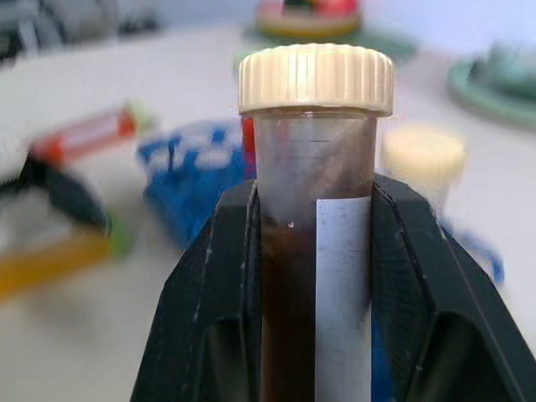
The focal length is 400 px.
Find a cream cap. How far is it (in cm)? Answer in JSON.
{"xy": [299, 76], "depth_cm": 7.5}
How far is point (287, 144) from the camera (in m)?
0.081
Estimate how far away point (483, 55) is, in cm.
61.4
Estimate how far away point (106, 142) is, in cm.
41.3
